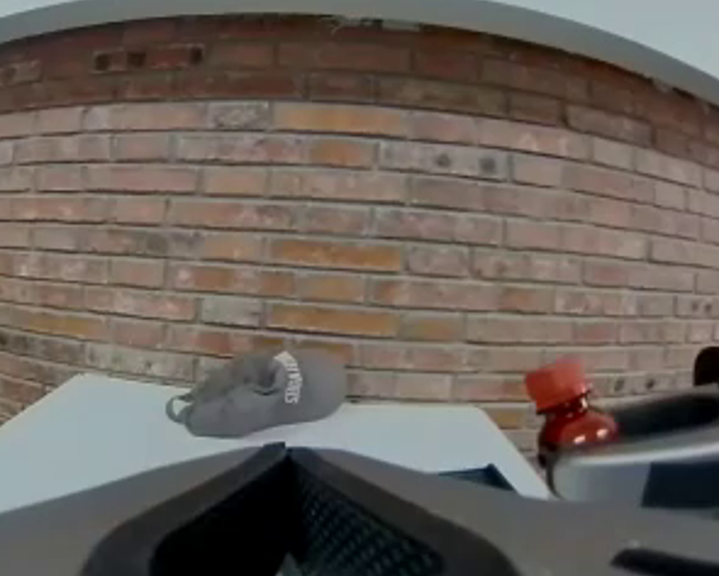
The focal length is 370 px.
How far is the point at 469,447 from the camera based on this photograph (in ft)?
1.90

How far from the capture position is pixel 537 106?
24.90 inches

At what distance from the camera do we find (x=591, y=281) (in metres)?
0.71

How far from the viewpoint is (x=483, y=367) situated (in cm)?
70.6

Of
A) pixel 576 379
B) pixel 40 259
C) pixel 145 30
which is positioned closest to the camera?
pixel 576 379

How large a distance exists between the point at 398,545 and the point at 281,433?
52.9cm

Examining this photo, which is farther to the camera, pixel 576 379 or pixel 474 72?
pixel 474 72

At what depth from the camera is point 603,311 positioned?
721 millimetres

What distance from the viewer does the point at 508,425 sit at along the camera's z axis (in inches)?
29.04

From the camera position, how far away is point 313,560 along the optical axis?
0.309ft

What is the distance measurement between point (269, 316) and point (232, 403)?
0.627 feet

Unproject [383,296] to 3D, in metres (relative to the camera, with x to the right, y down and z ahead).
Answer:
(0.044, 0.015, 0.659)

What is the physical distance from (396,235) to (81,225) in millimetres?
595

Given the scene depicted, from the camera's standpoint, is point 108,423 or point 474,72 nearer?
point 108,423

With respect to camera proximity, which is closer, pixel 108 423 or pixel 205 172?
pixel 108 423

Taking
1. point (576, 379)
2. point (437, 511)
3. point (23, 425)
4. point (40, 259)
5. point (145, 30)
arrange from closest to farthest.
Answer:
1. point (437, 511)
2. point (576, 379)
3. point (23, 425)
4. point (145, 30)
5. point (40, 259)

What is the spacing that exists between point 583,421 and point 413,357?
0.52 metres

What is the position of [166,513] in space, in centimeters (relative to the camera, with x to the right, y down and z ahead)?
(-3.7, 4.7, 6.3)

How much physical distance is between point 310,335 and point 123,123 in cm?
53.0

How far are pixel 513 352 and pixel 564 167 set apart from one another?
363 millimetres

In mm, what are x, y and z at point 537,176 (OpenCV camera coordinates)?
(335, -200, 655)

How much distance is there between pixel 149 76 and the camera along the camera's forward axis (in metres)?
0.54

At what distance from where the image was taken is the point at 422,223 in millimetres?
644
